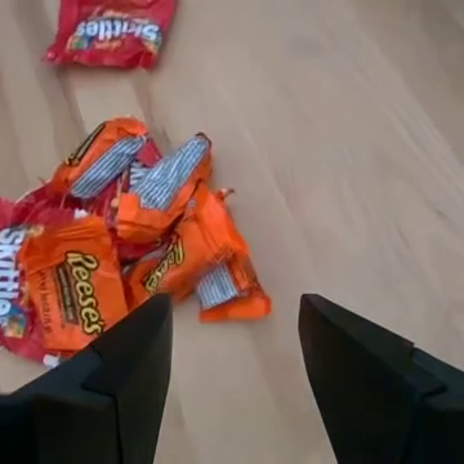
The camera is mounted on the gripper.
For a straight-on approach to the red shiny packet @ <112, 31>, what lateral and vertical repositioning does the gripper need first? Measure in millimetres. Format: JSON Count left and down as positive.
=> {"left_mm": 70, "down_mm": -86}
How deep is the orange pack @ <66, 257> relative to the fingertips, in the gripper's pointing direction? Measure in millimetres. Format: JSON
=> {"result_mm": 111}
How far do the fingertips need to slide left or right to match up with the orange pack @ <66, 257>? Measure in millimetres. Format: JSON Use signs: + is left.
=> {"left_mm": 84}
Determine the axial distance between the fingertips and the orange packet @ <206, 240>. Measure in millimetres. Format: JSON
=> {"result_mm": 98}
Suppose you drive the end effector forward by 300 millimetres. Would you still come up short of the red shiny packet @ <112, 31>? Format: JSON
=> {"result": false}
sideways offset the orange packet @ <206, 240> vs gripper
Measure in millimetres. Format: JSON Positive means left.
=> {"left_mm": 8}
